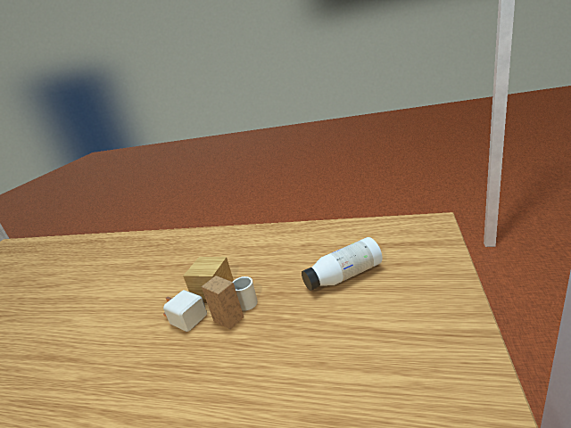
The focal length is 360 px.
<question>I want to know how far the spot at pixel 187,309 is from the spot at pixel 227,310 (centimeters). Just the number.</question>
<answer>5.7</answer>
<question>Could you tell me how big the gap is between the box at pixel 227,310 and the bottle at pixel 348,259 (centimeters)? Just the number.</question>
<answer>9.6</answer>
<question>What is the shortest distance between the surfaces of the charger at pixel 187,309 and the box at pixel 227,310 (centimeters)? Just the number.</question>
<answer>1.6</answer>
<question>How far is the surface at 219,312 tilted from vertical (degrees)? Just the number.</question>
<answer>0</answer>
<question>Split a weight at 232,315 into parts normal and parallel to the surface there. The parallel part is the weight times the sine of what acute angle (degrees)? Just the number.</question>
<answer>90</answer>
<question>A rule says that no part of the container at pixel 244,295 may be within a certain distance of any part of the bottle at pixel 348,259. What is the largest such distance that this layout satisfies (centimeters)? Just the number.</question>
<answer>6.9</answer>
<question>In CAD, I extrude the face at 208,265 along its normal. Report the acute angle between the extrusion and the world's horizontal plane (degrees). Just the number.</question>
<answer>90</answer>
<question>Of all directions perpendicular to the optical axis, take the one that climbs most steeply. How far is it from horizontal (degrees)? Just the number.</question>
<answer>65</answer>
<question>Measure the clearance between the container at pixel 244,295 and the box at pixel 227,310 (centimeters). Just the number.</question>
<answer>0.8</answer>
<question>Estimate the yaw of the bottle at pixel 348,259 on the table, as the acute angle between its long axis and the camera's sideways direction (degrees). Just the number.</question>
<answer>25</answer>
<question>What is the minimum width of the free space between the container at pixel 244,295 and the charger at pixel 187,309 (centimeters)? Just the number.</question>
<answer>4.2</answer>
